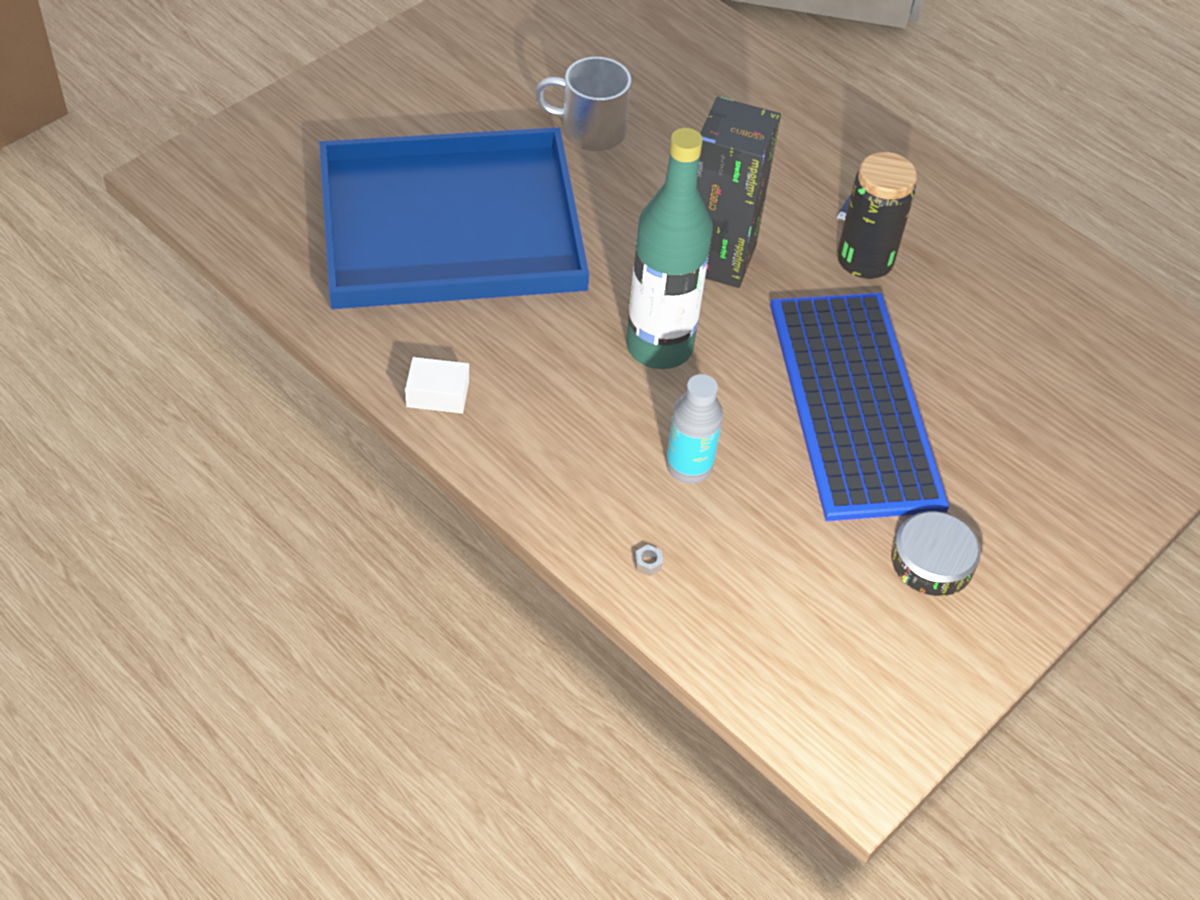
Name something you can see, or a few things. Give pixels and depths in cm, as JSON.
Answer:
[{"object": "keyboard", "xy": [857, 408], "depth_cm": 173.9}, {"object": "can", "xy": [935, 553], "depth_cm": 160.8}]

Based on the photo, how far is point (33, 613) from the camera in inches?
89.77

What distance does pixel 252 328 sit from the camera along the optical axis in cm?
262.3

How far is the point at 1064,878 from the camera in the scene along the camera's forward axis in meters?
2.13

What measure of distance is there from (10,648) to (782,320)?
118.7cm

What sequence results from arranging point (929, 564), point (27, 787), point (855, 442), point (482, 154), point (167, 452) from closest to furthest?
point (929, 564)
point (855, 442)
point (482, 154)
point (27, 787)
point (167, 452)

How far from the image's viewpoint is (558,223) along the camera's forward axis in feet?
6.24

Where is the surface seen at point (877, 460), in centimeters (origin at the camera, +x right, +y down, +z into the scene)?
(29.1, 1.1, 169.8)

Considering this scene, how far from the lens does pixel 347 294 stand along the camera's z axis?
179.0cm

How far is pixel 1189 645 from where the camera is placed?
2357 mm

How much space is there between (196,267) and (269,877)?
30.91 inches

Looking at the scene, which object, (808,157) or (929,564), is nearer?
(929,564)

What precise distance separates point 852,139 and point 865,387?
41.9 cm

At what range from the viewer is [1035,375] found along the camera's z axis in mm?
1805

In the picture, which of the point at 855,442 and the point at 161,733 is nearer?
the point at 855,442

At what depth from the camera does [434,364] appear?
1724 millimetres

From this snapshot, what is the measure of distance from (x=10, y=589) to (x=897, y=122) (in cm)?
138.6

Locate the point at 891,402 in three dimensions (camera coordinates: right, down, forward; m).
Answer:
(0.315, -0.051, 1.747)
